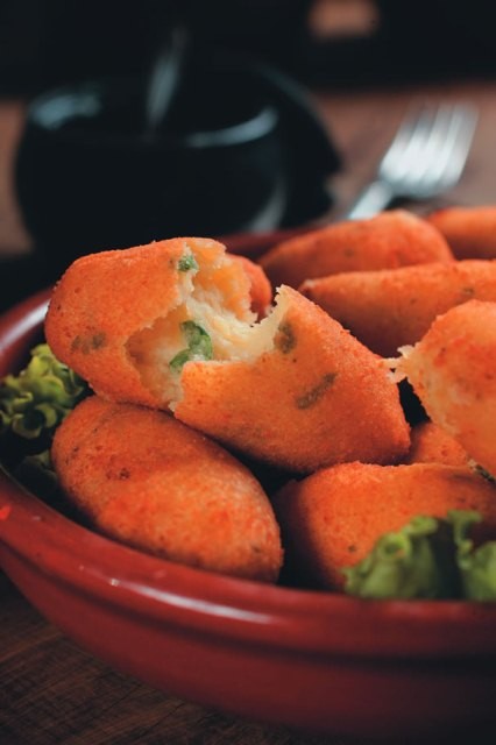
**How much does the fried croquette at (x=228, y=357) measure along its longest side? Round it.**
8 cm

**depth from camera for the fried croquette at (x=228, y=357)
Round it.**
32 cm

